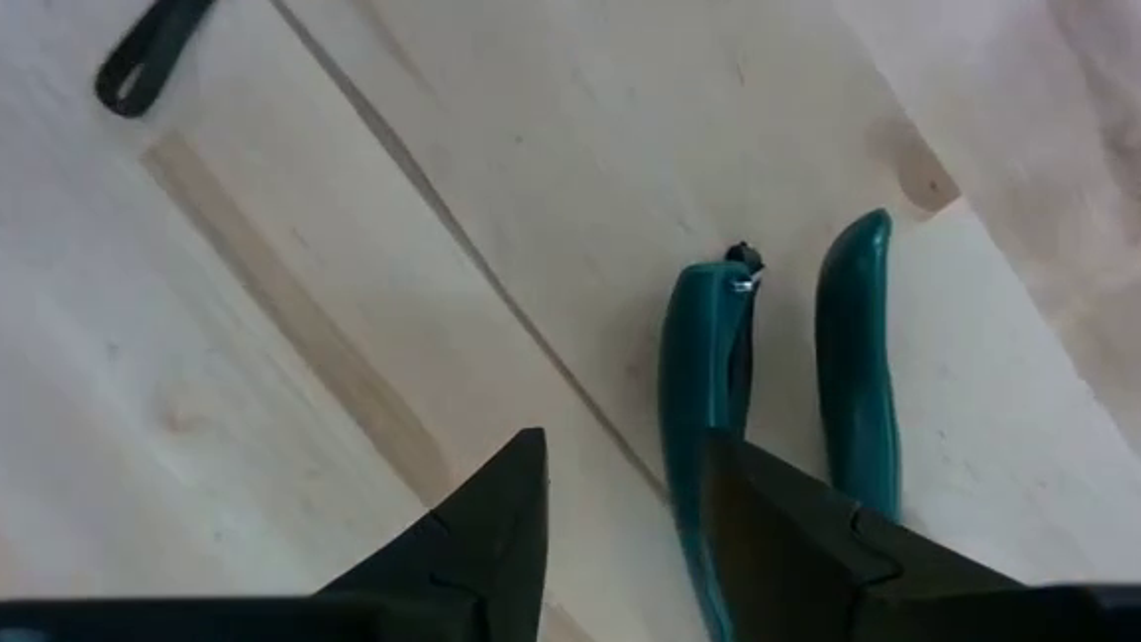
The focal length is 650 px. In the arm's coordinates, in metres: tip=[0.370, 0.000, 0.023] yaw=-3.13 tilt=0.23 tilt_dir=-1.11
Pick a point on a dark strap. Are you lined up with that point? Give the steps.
Dark strap: pixel (139, 62)
Going straight down, the gripper lands at: (639, 414)
Gap right in the image ≈ -0.104 m
Gap up in the image ≈ 0.074 m
Image right, in the arm's axes = (cos(yaw), sin(yaw)) = (cos(-3.13), sin(-3.13)) = (-1.000, -0.012)
Image up, in the arm's axes = (-sin(yaw), cos(yaw)) = (0.012, -1.000)
Move = gap right × image right + gap up × image up = -0.104 × (-1.000, -0.012) + 0.074 × (0.012, -1.000) = (0.105, -0.073) m
New position = tip + move = (0.370, 0.000) + (0.105, -0.073) = (0.475, -0.073) m
Length of the move = √(0.105² + (-0.073)²) = 0.128 m
Lined up (within 0.02 m)? 0.128 ≥ 0.02, so no
